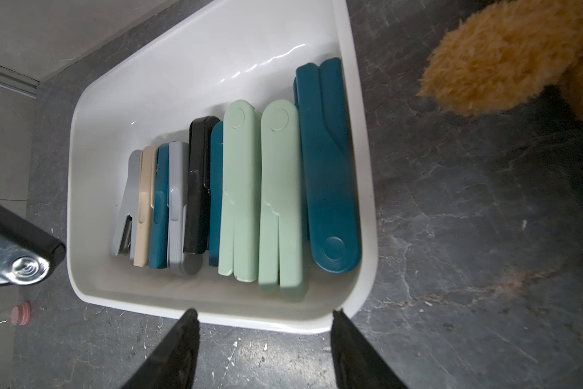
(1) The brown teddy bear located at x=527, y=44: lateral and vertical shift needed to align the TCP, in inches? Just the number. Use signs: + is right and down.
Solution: (5, -4)
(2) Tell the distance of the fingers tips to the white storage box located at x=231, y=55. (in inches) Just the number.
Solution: 9
